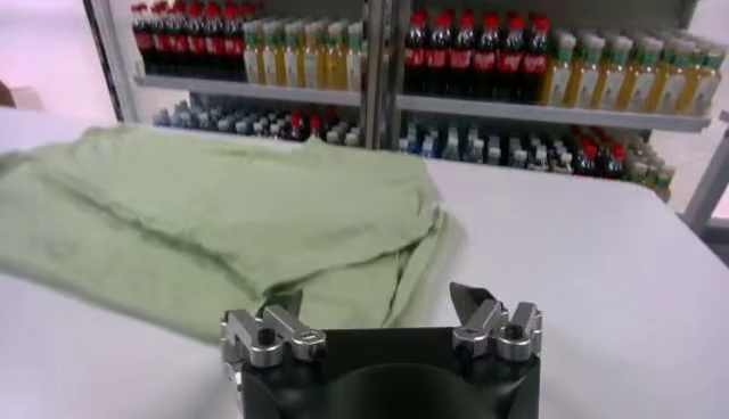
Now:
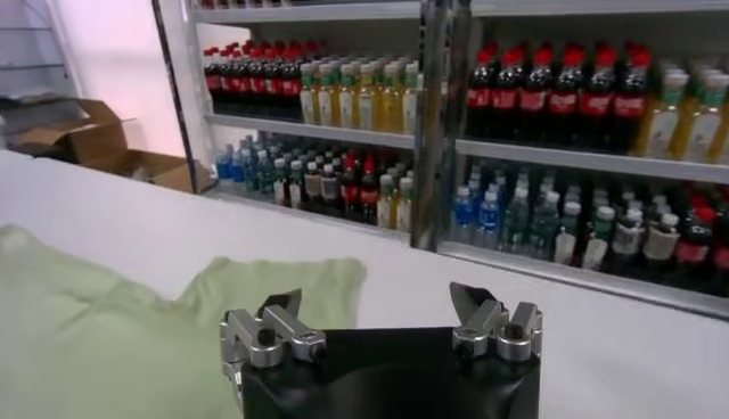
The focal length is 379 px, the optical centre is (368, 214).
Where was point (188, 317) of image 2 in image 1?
[229, 203]
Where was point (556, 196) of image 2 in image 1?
[481, 143]
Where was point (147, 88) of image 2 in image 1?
[44, 51]
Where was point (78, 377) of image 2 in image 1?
[157, 241]
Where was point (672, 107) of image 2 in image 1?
[566, 64]
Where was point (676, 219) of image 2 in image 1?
[570, 157]
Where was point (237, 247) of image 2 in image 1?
[245, 162]
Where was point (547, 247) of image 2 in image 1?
hidden
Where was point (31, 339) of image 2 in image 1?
[94, 226]
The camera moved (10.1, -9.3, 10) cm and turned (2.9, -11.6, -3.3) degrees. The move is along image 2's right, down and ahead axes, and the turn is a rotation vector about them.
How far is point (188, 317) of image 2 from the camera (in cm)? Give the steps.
Same point in image 1: (229, 203)
Lens distortion: small
With the camera's turn undone = (229, 203) rotated by (-2.9, 11.6, 3.3) degrees = (311, 217)
Parallax in x = 311 - 188 = 123 px
Pixels from centre = 311 - 368 = -57 px
Depth = (focal length * move right - pixels from centre * move ahead) / parallax = (379 * 10.1 - (-57) * 10) / 123 = (3827.9 - (-570)) / 123 = 4397.9 / 123 = 35.8 cm
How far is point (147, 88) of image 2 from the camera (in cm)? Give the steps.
Same point in image 1: (44, 51)
Lens distortion: small
With the camera's turn undone = (44, 51) rotated by (-2.9, 11.6, 3.3) degrees = (171, 79)
Parallax in x = 171 - 147 = 24 px
Pixels from centre = 171 - 368 = -197 px
Depth = (focal length * move right - pixels from centre * move ahead) / parallax = (379 * 10.1 - (-197) * 10) / 24 = (3827.9 - (-1970)) / 24 = 5797.9 / 24 = 241.6 cm
